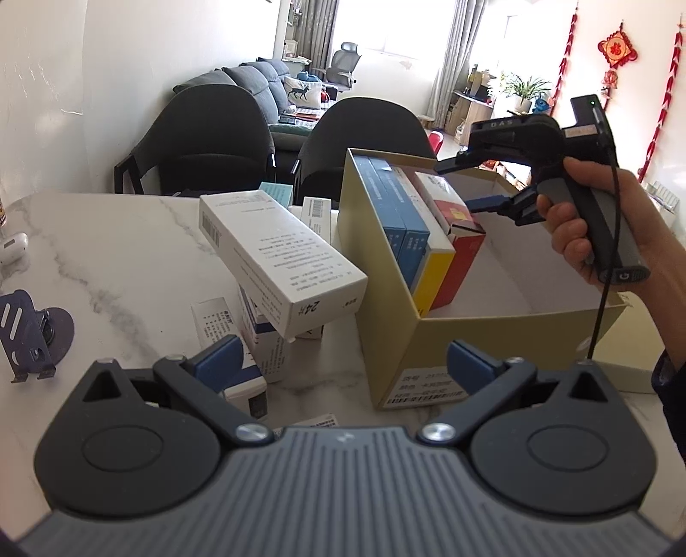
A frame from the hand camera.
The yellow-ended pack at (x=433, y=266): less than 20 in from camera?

Yes

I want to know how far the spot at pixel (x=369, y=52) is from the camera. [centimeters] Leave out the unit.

375.6

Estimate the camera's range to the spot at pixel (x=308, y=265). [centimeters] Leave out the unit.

19.3

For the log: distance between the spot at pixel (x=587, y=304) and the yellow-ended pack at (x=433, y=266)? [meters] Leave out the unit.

0.183

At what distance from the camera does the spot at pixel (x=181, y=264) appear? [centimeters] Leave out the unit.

33.6

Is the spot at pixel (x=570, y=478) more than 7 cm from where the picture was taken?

No

